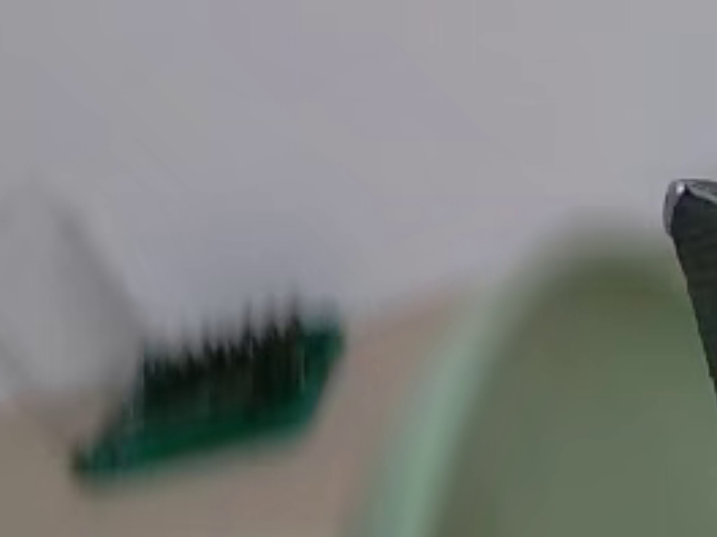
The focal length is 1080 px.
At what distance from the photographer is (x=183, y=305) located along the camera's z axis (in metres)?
0.694

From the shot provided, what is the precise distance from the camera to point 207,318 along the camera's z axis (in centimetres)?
69.2

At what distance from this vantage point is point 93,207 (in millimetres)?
685

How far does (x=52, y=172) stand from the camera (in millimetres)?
686
